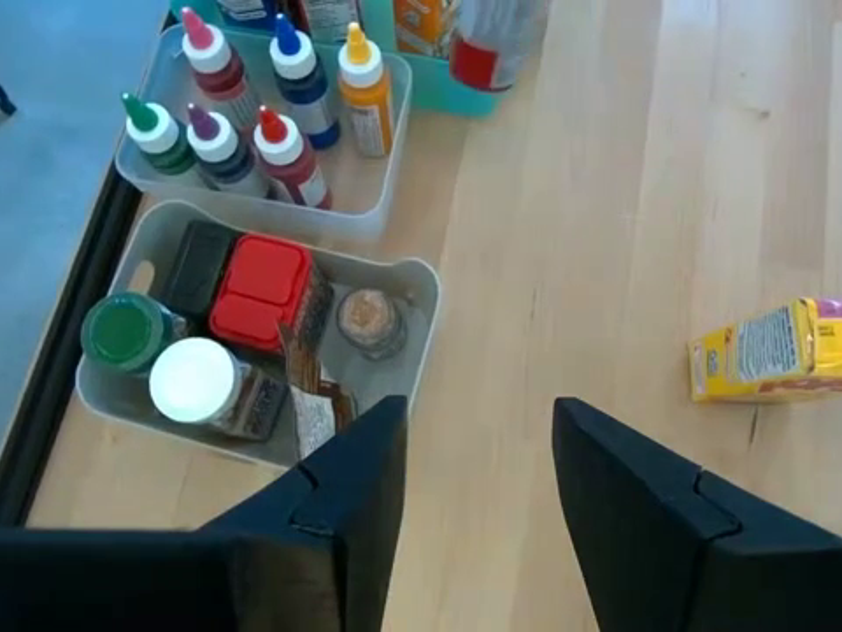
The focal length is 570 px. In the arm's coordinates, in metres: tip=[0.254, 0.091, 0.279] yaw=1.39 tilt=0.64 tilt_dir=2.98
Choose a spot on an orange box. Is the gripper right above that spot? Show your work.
Orange box: at (820, 348)
Going straight down, the gripper lands at: (450, 474)
Gap right in the picture ≈ 0.181 m
Gap up in the picture ≈ 0.054 m
Picture right, in the arm's axes = (cos(yaw), sin(yaw)) = (cos(1.39), sin(1.39)) = (0.180, 0.984)
Picture up, in the arm's axes = (-sin(yaw), cos(yaw)) = (-0.984, 0.180)
Move = gap right × picture right + gap up × picture up = 0.181 × (0.180, 0.984) + 0.054 × (-0.984, 0.180) = (-0.021, 0.188) m
Target = tip + move = (0.254, 0.091) + (-0.021, 0.188) = (0.233, 0.279) m
Length of the move = √((-0.021)² + 0.188²) = 0.189 m
Lined up (within 0.02 m)? 0.189 ≥ 0.02, so no
